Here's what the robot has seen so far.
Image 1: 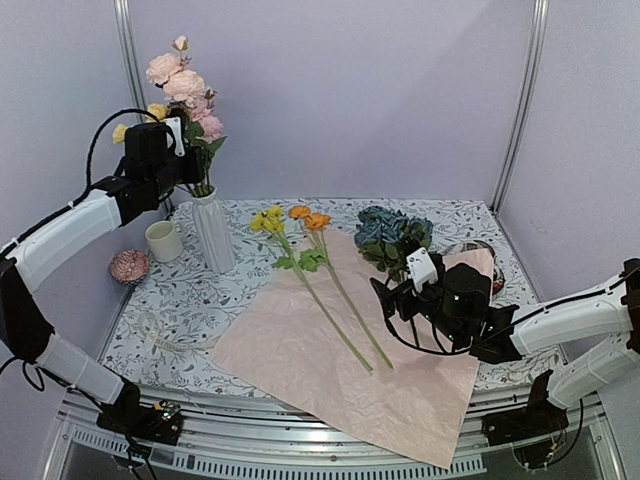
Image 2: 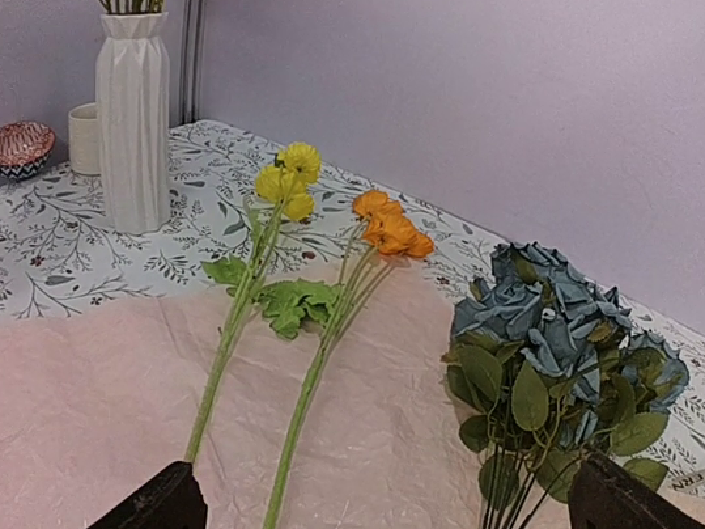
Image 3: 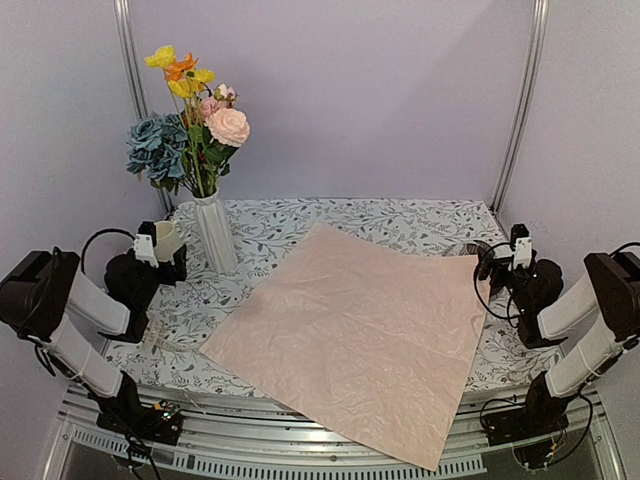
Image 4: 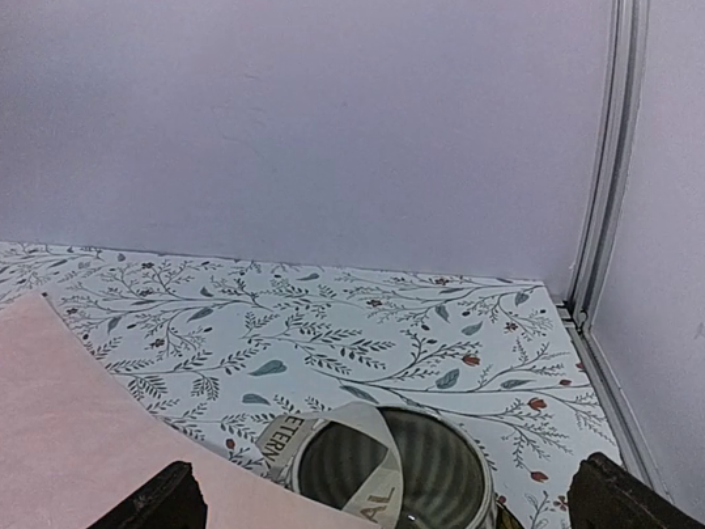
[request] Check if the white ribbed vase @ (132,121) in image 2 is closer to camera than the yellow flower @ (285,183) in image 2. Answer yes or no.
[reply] yes
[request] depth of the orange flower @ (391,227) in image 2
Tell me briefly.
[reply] Roughly 48.6 cm from the viewpoint.
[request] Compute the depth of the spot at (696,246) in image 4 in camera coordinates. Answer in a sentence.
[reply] Its depth is about 28.2 cm.
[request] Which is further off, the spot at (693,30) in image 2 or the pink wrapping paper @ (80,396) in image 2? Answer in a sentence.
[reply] The spot at (693,30) in image 2 sits farther back.
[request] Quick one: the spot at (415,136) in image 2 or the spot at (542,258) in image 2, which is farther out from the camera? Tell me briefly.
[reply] The spot at (415,136) in image 2, by depth.
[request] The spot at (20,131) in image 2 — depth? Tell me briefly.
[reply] Estimated at 55.1 cm.
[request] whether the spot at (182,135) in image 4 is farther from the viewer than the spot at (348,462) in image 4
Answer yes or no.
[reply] yes
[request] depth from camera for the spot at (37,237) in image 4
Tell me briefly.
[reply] Approximately 59.2 cm.
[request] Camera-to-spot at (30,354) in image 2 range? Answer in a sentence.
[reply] I'd say 30.0 cm.
